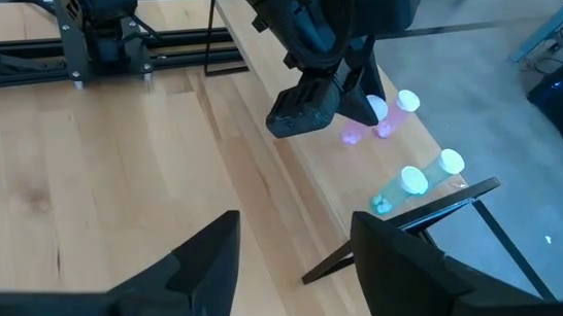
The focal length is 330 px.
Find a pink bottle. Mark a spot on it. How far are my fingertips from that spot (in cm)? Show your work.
Where the fingertips would meet: pixel (295, 229), depth ≈ 10.9 cm
Pink bottle: pixel (408, 102), depth ≈ 37.8 cm
Ahead = object depth − fingertip depth = 37.8 − 10.9 = 26.9 cm
Right of the fingertips ≈ 15.6 cm
Down from the fingertips ≈ -9.9 cm
Distance = √(ahead² + right² + down²) = √(26.9² + 15.6² + (-9.9)²) = 32.6 cm
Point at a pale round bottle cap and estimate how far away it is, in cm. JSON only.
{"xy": [412, 177], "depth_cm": 32.1}
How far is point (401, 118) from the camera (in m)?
0.39
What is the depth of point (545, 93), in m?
2.42
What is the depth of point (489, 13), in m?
2.99
